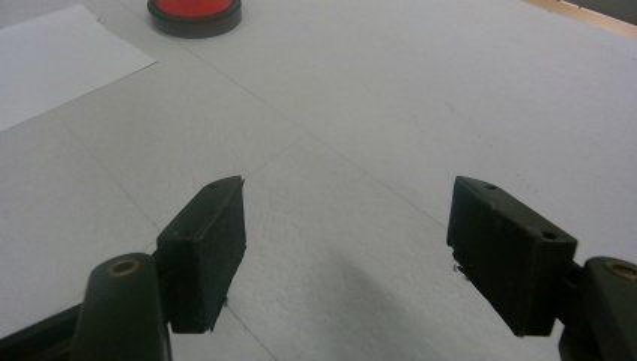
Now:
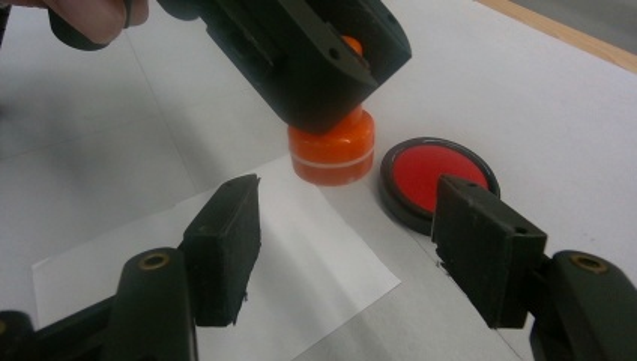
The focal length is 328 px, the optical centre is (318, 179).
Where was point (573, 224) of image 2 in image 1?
[298, 23]
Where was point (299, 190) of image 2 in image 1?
[83, 26]
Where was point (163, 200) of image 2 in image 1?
out of view
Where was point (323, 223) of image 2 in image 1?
[102, 41]
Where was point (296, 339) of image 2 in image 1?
[70, 96]
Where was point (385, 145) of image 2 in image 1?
out of view
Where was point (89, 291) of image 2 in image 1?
out of view
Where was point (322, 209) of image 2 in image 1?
[102, 34]
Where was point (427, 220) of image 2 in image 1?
[179, 22]
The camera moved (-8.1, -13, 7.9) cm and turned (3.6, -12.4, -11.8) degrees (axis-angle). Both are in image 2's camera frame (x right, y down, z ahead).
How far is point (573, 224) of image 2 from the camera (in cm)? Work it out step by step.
In image 1: (298, 23)
Lens distortion: small
Corrected for the turn = (298, 23) rotated by (-3.6, 12.4, 11.8) degrees = (399, 51)
Parallax in x = 399 - 573 = -174 px
Pixels from centre = 399 - 318 = 81 px
Depth = (focal length * move right - pixels from centre * move ahead) / parallax = (328 * (-8.1) - 81 * 7.9) / (-174) = (-2656.8 - 639.9) / (-174) = -3296.7 / (-174) = 18.9 cm
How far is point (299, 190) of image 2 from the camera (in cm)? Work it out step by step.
In image 1: (83, 26)
Lens distortion: small
Corrected for the turn = (83, 26) rotated by (-3.6, 12.4, 11.8) degrees = (210, 33)
Parallax in y = 33 - 190 = -157 px
Pixels from centre = 33 - 179 = -146 px
Depth = (focal length * move down - pixels from centre * move ahead) / parallax = (328 * (-13) - (-146) * 7.9) / (-157) = (-4264 - (-1153.4)) / (-157) = -3110.6 / (-157) = 19.8 cm
